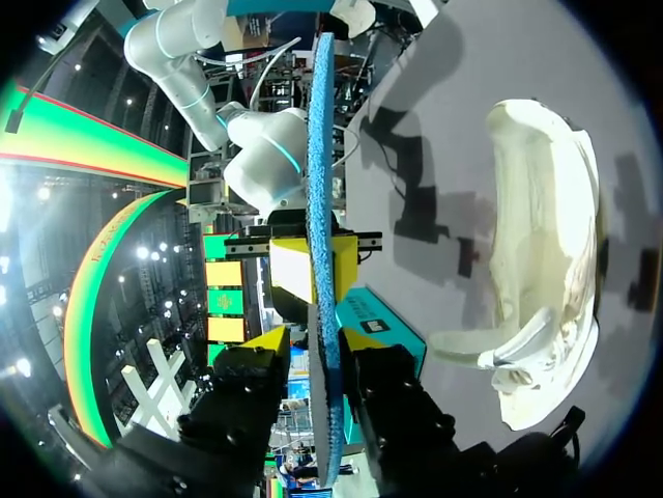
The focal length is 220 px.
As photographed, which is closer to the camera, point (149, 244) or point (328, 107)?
point (328, 107)

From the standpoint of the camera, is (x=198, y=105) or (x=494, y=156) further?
(x=198, y=105)

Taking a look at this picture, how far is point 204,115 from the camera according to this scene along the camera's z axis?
38.3cm

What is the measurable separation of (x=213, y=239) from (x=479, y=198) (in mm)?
7068

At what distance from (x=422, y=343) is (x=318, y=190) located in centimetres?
40.6

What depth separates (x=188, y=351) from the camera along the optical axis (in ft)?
17.82

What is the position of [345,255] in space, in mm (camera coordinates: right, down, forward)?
(10, 3, 102)

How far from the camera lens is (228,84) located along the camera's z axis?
72.48 inches

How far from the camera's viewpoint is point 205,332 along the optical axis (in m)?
6.32

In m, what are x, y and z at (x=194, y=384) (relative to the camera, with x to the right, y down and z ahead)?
(-4.067, 4.274, 5.019)

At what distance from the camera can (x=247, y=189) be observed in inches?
12.13

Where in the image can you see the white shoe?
(548, 259)

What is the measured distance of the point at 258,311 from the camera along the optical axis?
21.579 feet

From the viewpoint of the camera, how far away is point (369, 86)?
84.68 inches

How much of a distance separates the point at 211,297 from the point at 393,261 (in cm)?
711.0

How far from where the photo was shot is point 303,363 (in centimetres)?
622.2

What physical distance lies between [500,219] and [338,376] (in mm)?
157

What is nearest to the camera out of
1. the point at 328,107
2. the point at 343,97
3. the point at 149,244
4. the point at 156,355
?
the point at 328,107
